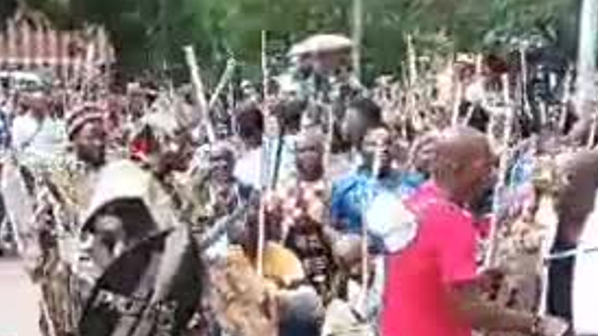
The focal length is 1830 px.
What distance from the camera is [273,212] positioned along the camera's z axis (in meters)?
8.71

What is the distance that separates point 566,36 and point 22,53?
20.0m

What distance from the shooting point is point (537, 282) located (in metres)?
6.64

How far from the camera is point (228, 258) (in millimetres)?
8438

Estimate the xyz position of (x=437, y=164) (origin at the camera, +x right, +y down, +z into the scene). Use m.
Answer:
(0.42, -0.01, 5.59)

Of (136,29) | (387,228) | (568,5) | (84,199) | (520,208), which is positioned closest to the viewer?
(387,228)

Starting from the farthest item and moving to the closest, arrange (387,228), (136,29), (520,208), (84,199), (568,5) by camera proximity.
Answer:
(568,5) → (136,29) → (84,199) → (520,208) → (387,228)

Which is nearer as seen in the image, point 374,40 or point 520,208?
point 520,208

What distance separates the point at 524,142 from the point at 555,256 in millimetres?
2433

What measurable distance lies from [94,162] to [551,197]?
248cm

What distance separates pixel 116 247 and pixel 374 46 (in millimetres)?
29716

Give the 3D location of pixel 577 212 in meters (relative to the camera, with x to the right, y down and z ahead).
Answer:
(0.97, 0.16, 6.46)

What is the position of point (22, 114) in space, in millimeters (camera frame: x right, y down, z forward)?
(-2445, -476, 16187)

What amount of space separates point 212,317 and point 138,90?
10447 mm

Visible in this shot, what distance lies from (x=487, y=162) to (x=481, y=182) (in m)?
0.07

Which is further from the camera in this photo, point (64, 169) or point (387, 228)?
point (64, 169)

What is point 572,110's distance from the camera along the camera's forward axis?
12667 mm

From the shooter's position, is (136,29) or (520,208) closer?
(520,208)

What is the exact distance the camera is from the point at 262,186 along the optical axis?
865 cm

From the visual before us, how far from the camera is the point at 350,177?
27.9 ft

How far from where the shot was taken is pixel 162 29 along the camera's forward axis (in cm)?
3068

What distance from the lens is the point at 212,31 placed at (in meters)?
37.2

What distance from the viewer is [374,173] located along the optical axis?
8.41 m
